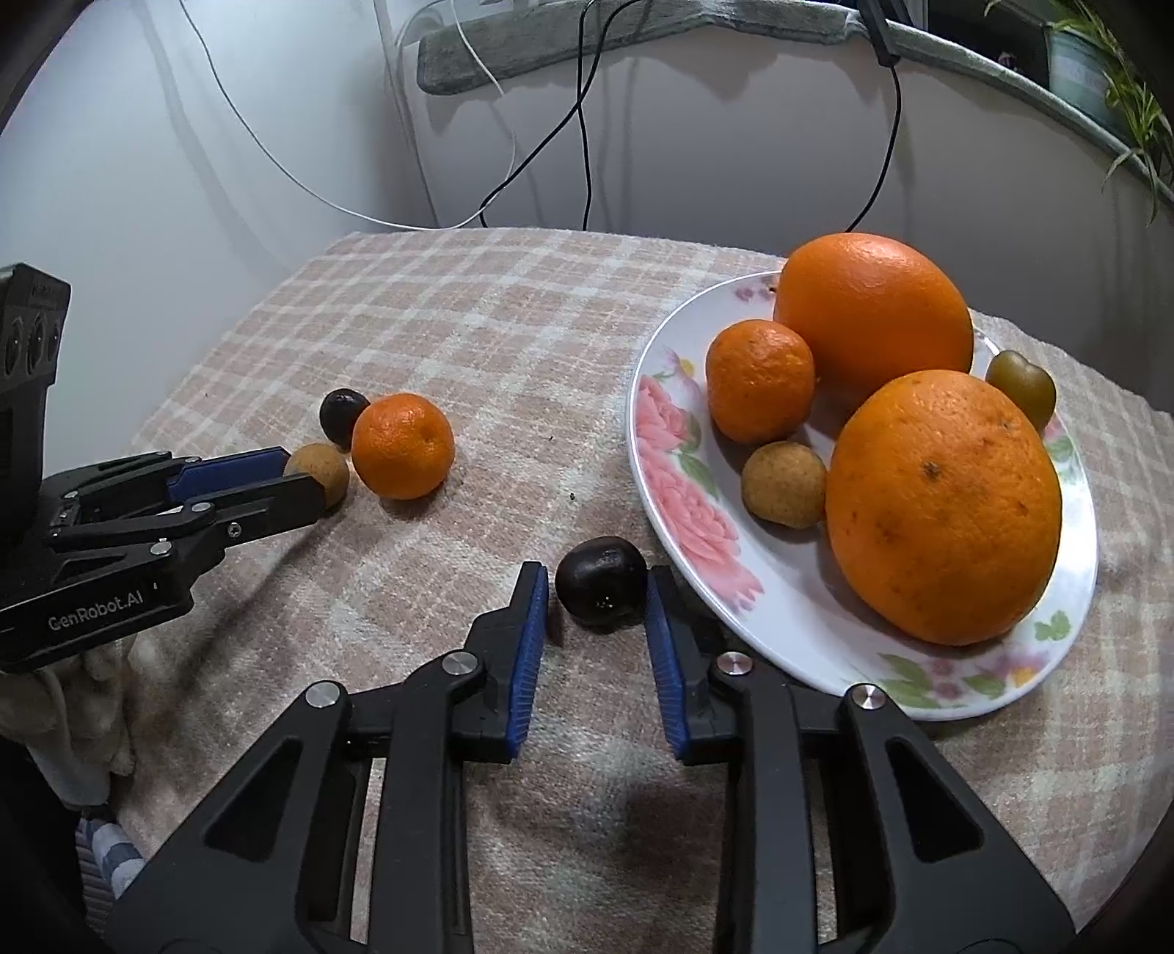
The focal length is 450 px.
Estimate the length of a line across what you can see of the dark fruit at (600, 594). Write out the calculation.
Actual span ≈ 2.5 cm
Opposite edges: (600, 537), (600, 627)
Span in the image = 627 - 537 = 90 px
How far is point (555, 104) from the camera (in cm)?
33.5
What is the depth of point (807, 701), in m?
0.067
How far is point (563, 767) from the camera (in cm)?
9.6
